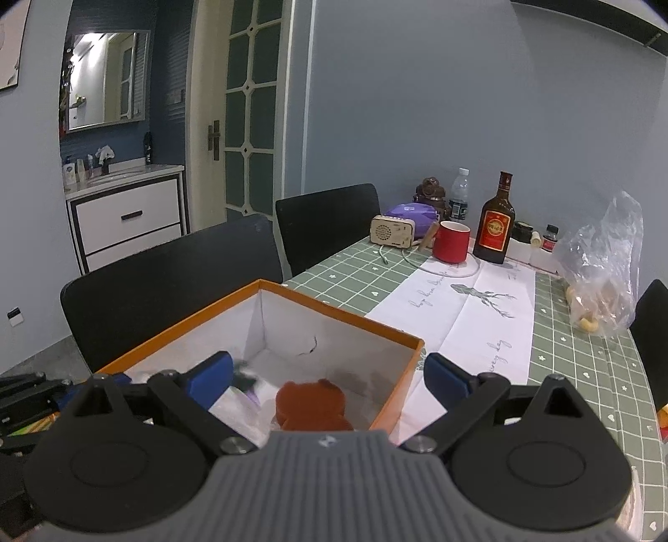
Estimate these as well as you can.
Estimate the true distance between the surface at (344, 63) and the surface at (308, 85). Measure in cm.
18.3 cm
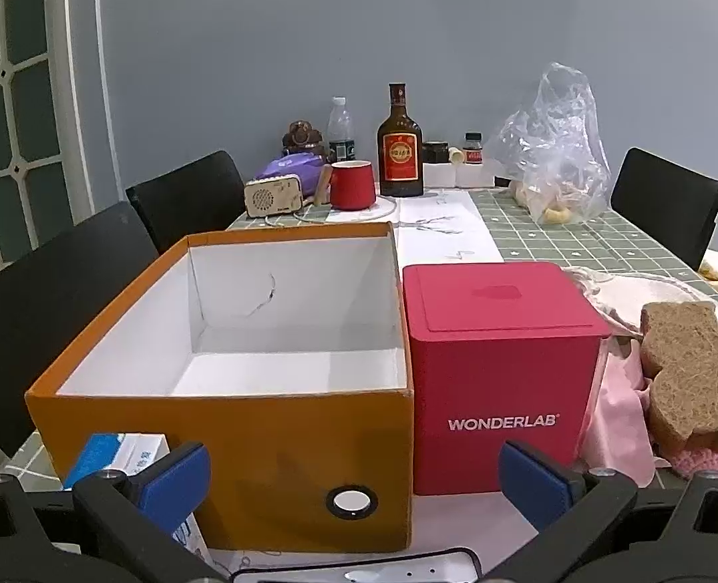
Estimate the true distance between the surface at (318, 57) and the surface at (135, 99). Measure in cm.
51.0 cm
